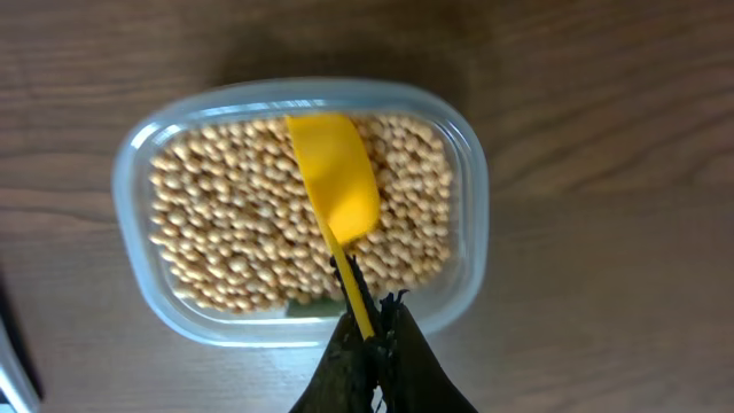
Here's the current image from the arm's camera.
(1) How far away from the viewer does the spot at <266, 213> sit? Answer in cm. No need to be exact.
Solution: The camera is 18cm from the spot at <266, 213>.
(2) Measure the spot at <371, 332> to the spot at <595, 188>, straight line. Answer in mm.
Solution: About 209mm, straight-line.
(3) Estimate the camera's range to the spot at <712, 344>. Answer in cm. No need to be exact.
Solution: About 27cm from the camera.
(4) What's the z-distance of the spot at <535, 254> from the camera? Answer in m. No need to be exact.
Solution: 0.24m from the camera.
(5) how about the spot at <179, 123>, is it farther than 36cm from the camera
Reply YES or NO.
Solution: NO
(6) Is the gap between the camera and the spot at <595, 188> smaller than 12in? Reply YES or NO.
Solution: YES
